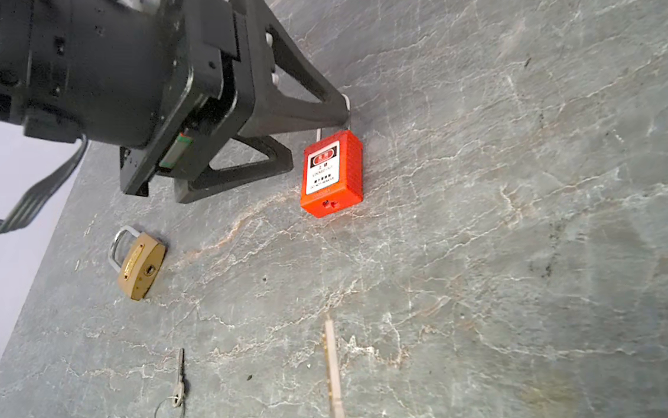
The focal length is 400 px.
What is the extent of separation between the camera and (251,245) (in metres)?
0.316

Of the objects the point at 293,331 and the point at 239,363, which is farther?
the point at 239,363

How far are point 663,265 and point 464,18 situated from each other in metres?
0.187

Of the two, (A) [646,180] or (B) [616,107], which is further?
(B) [616,107]

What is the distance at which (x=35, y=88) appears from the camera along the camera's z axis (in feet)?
0.502

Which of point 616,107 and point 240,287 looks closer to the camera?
point 616,107

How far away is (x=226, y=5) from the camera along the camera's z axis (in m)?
0.185

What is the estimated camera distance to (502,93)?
0.227 m

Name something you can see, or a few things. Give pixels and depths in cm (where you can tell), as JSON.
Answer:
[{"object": "silver shackle", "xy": [114, 246], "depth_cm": 47.7}, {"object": "split ring", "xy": [169, 415]}, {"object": "red padlock", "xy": [332, 172], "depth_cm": 26.0}, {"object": "long pale metal key", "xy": [335, 376]}]

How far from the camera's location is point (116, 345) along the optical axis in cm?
39.3

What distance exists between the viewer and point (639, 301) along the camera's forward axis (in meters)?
0.148

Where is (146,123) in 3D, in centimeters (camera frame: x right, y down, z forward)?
(-8.2, -3.4, 18.1)

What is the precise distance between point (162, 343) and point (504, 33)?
1.118 feet

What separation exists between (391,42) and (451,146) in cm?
11.3

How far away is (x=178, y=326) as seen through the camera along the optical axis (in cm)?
33.7

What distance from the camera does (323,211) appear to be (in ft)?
0.895

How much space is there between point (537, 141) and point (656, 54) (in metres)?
0.058

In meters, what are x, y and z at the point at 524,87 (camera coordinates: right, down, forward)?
(0.104, -0.061, 0.221)
